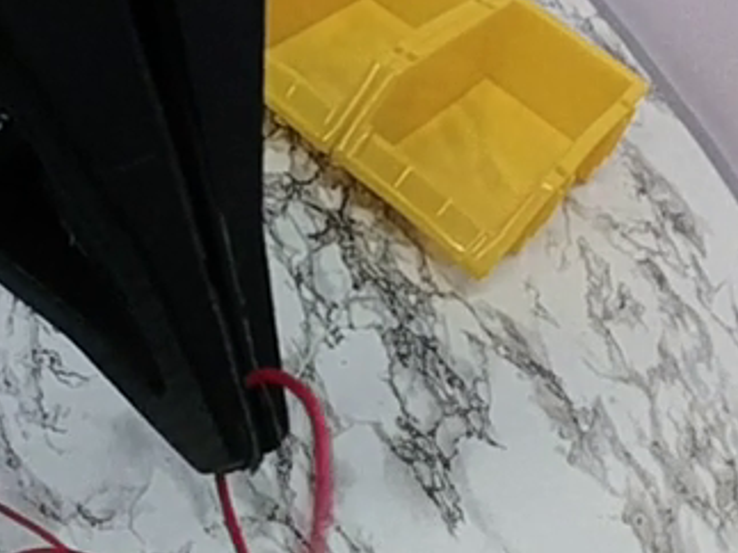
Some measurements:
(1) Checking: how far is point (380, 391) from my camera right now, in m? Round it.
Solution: 0.43 metres
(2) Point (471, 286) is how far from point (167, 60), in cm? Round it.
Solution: 38 centimetres
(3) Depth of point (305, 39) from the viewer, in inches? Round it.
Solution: 22 inches
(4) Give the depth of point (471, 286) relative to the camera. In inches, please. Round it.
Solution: 19 inches
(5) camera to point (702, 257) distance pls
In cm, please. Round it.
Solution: 53 centimetres
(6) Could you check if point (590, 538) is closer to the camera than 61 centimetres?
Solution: yes
